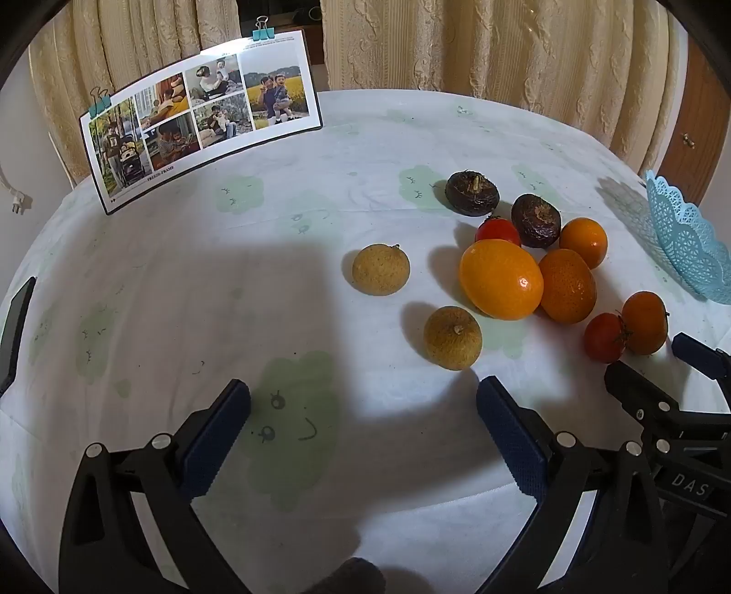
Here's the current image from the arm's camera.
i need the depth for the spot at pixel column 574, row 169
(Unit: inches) 10.1 inches
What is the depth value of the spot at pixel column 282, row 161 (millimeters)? 242 millimeters
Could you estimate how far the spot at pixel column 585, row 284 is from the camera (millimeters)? 109 millimeters
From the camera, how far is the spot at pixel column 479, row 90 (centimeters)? 46.3 centimeters
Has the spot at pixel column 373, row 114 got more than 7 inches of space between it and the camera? yes
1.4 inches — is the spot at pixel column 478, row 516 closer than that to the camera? no
